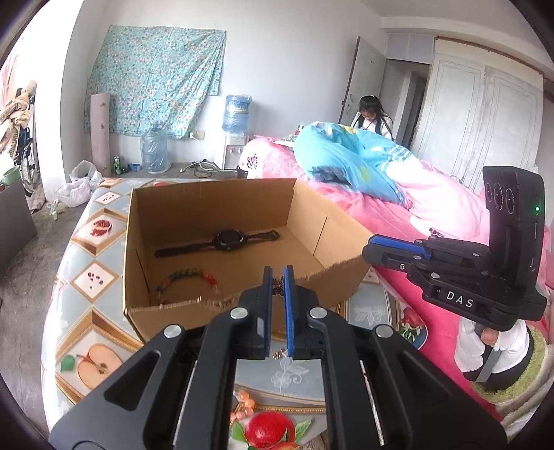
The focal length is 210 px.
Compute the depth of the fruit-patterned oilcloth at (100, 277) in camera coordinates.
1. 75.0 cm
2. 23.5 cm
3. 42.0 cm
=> 2
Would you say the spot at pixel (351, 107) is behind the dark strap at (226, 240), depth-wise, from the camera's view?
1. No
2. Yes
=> 2
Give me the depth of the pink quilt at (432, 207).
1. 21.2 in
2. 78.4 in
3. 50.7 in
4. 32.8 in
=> 1
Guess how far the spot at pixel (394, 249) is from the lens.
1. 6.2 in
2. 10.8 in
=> 1
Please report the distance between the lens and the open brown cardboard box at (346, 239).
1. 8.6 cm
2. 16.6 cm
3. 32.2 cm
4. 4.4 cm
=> 3
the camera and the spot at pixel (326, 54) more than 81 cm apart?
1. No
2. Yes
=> 2
